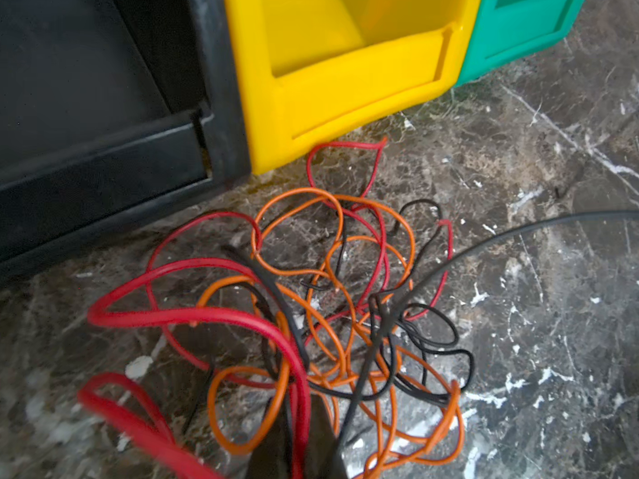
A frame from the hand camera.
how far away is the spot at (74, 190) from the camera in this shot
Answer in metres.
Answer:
0.078 m.
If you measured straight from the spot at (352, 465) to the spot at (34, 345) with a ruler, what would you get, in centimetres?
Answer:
13.3 cm.
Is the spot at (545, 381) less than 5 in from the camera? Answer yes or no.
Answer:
No.
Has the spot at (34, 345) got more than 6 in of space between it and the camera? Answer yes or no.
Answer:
No.
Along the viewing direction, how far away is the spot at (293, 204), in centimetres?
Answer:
14.7 cm.
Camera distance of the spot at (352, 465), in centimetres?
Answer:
13.4 cm.
